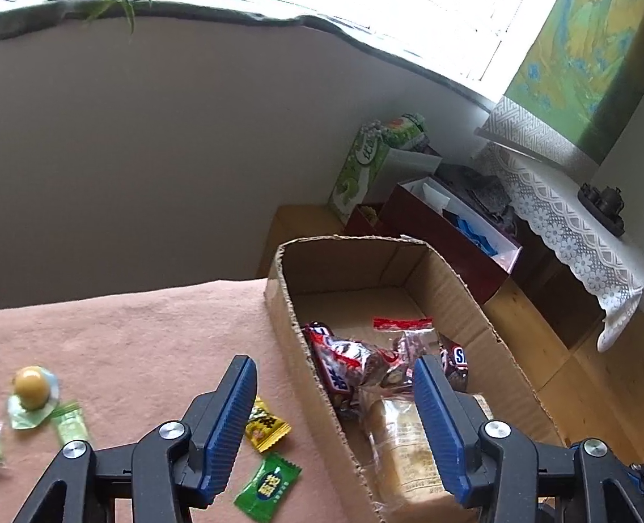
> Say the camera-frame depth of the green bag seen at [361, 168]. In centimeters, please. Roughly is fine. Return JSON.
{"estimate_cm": 80}
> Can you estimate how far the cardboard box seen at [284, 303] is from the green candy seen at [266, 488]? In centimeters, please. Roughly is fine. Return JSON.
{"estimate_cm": 12}
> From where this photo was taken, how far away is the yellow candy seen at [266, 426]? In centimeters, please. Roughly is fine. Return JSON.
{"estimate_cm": 21}
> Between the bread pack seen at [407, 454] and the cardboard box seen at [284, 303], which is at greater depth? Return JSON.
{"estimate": "cardboard box"}
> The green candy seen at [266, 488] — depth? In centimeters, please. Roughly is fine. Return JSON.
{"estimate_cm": 18}
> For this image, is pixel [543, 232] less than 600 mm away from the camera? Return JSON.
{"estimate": false}
